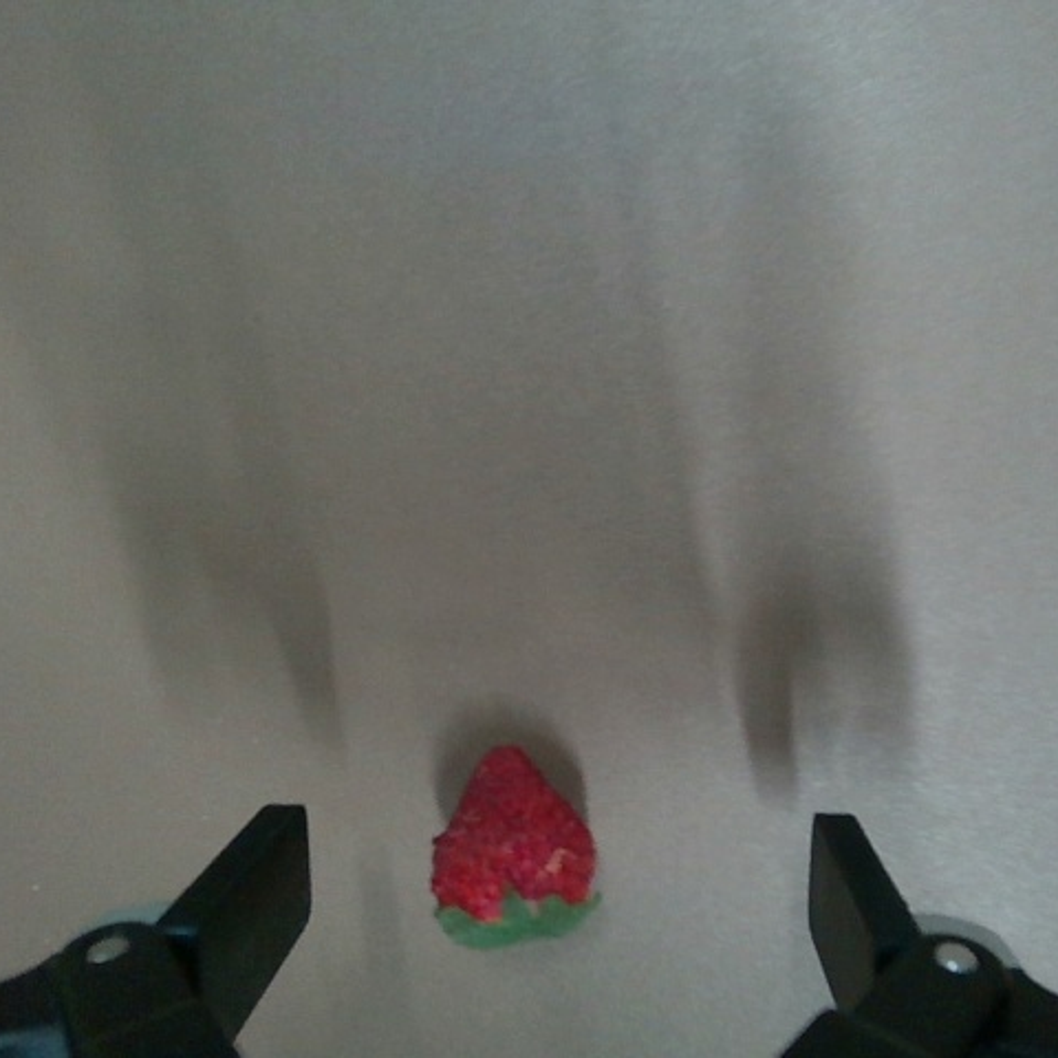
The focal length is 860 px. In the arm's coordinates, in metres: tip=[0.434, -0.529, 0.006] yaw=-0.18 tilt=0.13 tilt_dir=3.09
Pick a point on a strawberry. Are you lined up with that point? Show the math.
Strawberry: at (512, 858)
Where the gripper would land: (561, 861)
Error right in the picture: about -0.006 m
Error up in the picture: about 0.006 m
Picture right, in the arm's axes = (cos(yaw), sin(yaw)) = (cos(-0.18), sin(-0.18)) = (0.984, -0.179)
Picture up, in the arm's axes = (-sin(yaw), cos(yaw)) = (0.179, 0.984)
Move = error right * picture right + error up * picture up = -0.006 * (0.984, -0.179) + 0.006 * (0.179, 0.984) = (-0.005, 0.007) m
Goal = tip + move = (0.434, -0.529) + (-0.005, 0.007) = (0.429, -0.522) m
Distance to move = sqrt((-0.005)^2 + 0.007^2) = 0.009 m
Lined up (within 0.02 m)? 0.009 < 0.02, so yes
